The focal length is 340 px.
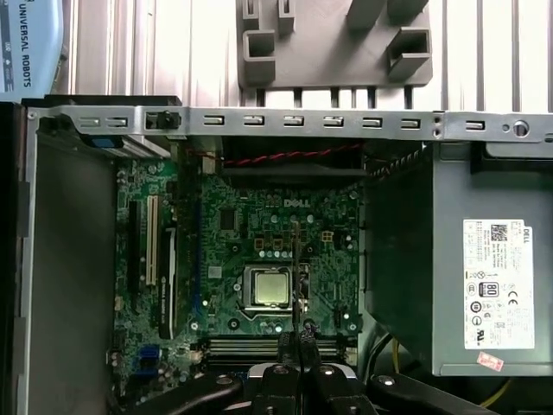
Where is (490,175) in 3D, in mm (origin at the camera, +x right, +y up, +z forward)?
(130, 22, 205)

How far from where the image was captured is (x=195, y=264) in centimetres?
32.4

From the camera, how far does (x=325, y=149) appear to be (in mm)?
200

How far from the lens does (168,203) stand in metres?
0.339

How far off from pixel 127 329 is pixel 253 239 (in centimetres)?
15.4

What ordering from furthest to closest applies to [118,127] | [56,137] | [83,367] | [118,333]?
[118,333]
[83,367]
[56,137]
[118,127]

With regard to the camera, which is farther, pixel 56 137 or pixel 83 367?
pixel 83 367

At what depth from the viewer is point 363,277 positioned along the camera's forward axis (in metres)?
0.352

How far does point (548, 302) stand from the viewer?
204 millimetres

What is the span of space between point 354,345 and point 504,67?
1.103ft

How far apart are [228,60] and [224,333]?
282mm

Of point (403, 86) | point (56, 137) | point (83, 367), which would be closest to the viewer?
point (56, 137)

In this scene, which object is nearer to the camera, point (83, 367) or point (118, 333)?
point (83, 367)

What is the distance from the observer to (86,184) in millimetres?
293

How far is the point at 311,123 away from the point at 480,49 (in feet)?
0.978

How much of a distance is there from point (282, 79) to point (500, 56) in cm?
24.0

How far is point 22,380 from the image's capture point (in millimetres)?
190

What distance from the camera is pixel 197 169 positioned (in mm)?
332

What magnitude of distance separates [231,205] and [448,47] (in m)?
0.290

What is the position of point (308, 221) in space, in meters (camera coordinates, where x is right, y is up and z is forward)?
(0.033, -0.010, 0.346)

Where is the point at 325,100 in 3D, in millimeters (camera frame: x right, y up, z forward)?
(53, 118, 363)

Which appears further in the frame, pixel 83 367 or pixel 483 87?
pixel 483 87

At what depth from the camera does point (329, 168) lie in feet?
0.669
